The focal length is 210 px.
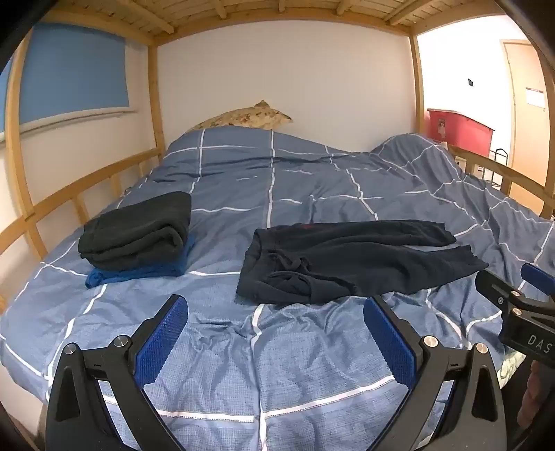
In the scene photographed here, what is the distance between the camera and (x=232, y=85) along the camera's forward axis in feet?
3.65

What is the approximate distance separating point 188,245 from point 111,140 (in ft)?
3.34

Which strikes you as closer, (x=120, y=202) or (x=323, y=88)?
(x=120, y=202)

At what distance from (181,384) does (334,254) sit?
32.0 centimetres

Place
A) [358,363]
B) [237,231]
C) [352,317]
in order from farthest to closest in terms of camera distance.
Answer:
[237,231] > [352,317] > [358,363]

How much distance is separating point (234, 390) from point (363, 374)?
5.42 inches

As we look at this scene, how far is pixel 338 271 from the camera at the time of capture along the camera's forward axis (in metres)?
0.35

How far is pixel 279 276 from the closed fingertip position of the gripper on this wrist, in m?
0.20

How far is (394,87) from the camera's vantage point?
3.443 ft

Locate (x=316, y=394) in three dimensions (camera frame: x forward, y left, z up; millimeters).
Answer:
(170, -42, -161)

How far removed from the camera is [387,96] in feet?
3.58

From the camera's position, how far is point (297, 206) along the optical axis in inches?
24.37

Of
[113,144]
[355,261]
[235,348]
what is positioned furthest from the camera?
[113,144]

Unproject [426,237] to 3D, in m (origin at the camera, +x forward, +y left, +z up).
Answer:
(0.404, -0.351, -0.004)

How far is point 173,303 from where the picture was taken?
95mm

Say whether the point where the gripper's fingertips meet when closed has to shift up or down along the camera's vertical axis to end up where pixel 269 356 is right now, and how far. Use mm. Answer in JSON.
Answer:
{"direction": "down", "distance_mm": 101}

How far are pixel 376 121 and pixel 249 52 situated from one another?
0.96m

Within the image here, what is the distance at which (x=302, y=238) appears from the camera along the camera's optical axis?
432 mm

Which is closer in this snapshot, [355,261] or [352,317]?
[352,317]

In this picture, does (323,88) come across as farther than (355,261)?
Yes

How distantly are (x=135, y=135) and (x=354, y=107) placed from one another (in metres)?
1.46

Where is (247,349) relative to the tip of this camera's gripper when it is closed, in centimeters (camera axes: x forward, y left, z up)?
(10.4, 3.4, -10.4)

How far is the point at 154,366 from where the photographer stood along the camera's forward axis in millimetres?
65

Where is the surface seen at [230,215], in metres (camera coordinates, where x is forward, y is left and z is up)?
(0.585, 0.123, 0.056)

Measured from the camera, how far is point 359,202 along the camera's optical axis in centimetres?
63.2

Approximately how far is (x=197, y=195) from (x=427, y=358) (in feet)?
2.48

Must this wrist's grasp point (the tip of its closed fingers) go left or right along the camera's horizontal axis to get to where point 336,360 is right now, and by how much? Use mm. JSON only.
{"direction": "right", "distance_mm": 70}
